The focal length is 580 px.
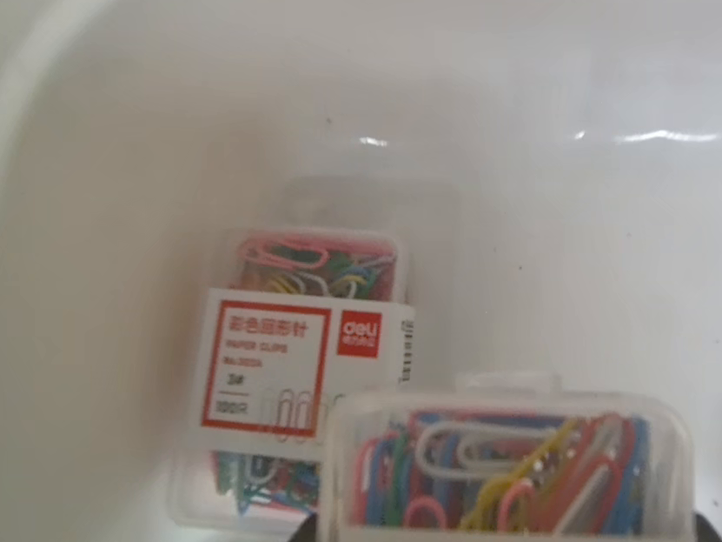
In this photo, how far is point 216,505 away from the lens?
0.503ft

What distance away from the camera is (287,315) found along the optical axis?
0.154 meters

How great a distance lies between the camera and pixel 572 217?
0.155 meters

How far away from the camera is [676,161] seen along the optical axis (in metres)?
0.146

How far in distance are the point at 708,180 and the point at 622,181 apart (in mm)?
24

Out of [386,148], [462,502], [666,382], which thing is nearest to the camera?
[462,502]

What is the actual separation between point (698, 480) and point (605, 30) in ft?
0.362

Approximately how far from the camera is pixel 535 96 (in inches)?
5.79

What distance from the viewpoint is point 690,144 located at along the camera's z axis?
145mm

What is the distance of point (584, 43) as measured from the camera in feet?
0.415

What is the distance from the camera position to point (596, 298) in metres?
0.152

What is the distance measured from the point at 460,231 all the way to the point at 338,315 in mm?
41

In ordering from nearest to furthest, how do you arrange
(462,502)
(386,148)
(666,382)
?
(462,502) < (666,382) < (386,148)

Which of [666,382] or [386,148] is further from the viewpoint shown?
[386,148]

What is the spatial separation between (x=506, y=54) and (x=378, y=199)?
0.184 ft

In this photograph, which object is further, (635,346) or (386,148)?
(386,148)

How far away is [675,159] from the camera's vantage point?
14.6 centimetres

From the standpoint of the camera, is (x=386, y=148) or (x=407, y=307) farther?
(x=386, y=148)

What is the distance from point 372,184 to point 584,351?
7.5 cm

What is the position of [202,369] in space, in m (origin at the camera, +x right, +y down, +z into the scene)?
(-0.036, 0.022, 0.158)

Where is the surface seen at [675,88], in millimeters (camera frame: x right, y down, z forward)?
(81, -44, 134)

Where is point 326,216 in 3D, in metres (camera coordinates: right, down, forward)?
(-0.009, -0.015, 0.177)

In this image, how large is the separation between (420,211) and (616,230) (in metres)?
0.056
